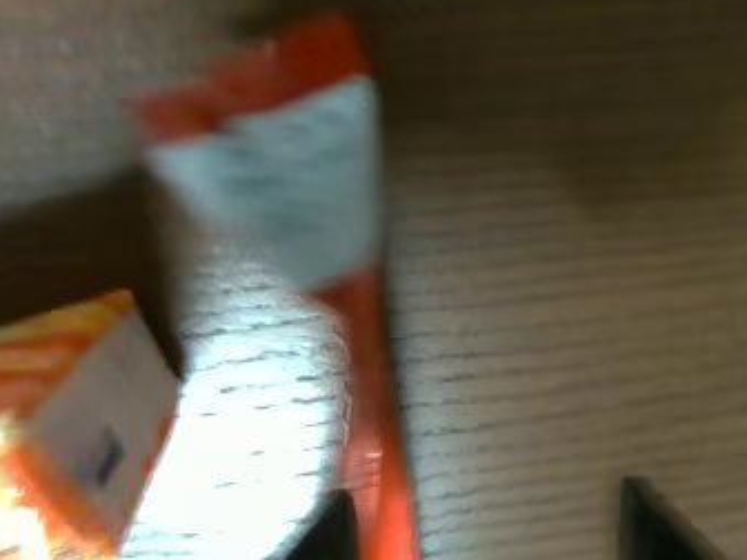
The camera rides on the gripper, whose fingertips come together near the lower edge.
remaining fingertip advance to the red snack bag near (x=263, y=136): 47 millimeters
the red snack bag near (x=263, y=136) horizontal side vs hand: left
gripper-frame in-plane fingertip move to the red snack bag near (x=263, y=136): 35 millimeters left, 43 millimeters up
